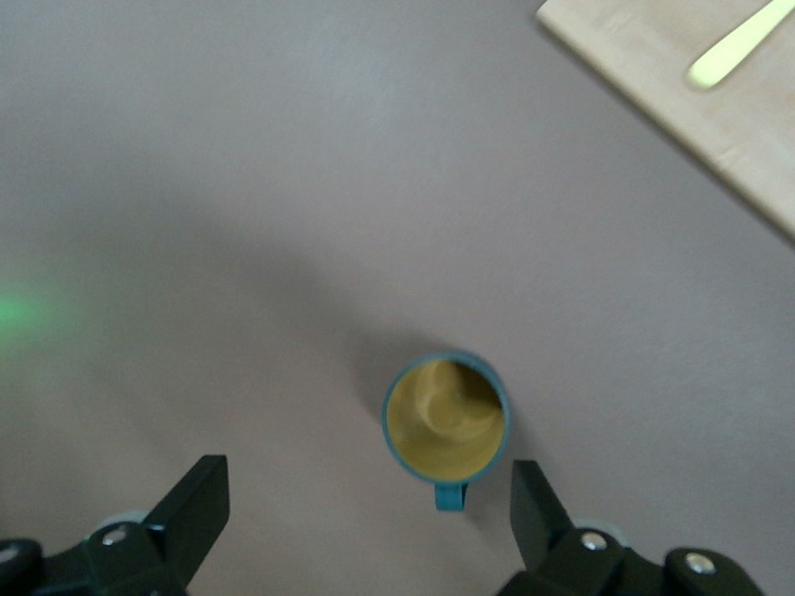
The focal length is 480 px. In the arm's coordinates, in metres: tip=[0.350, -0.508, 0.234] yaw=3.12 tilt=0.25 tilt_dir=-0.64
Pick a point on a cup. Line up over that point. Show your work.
Cup: pixel (445, 416)
Where the gripper would land: (448, 393)
Offset right in the image ≈ -0.002 m
Offset up in the image ≈ -0.018 m
Image right, in the arm's axes = (cos(yaw), sin(yaw)) = (cos(3.12), sin(3.12)) = (-1.000, 0.022)
Image up, in the arm's axes = (-sin(yaw), cos(yaw)) = (-0.022, -1.000)
Move = offset right · image right + offset up · image up = -0.002 · (-1.000, 0.022) + (-0.018) · (-0.022, -1.000) = (0.002, 0.018) m
New position = tip + move = (0.350, -0.508) + (0.002, 0.018) = (0.352, -0.490) m
Length of the move = √(0.002² + 0.018²) = 0.018 m
Lined up already (within 0.02 m)? 0.018 < 0.02, so yes
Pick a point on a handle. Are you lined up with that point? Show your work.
Handle: pixel (451, 496)
Where the gripper would land: (448, 393)
Offset right in the image ≈ 0.010 m
Offset up in the image ≈ -0.057 m
Image right, in the arm's axes = (cos(yaw), sin(yaw)) = (cos(3.12), sin(3.12)) = (-1.000, 0.022)
Image up, in the arm's axes = (-sin(yaw), cos(yaw)) = (-0.022, -1.000)
Move = offset right · image right + offset up · image up = 0.010 · (-1.000, 0.022) + (-0.057) · (-0.022, -1.000) = (-0.009, 0.057) m
New position = tip + move = (0.350, -0.508) + (-0.009, 0.057) = (0.341, -0.451) m
Length of the move = √((-0.009)² + 0.057²) = 0.058 m
Lined up (within 0.02 m)? 0.058 ≥ 0.02, so no
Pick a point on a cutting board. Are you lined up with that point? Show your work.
Cutting board: pixel (641, 44)
Where the gripper would land: (448, 393)
Offset right in the image ≈ 0.156 m
Offset up in the image ≈ 0.268 m
Image right, in the arm's axes = (cos(yaw), sin(yaw)) = (cos(3.12), sin(3.12)) = (-1.000, 0.022)
Image up, in the arm's axes = (-sin(yaw), cos(yaw)) = (-0.022, -1.000)
Move = offset right · image right + offset up · image up = 0.156 · (-1.000, 0.022) + 0.268 · (-0.022, -1.000) = (-0.162, -0.265) m
New position = tip + move = (0.350, -0.508) + (-0.162, -0.265) = (0.188, -0.773) m
Length of the move = √((-0.162)² + (-0.265)²) = 0.311 m
Lined up (within 0.02 m)? 0.311 ≥ 0.02, so no
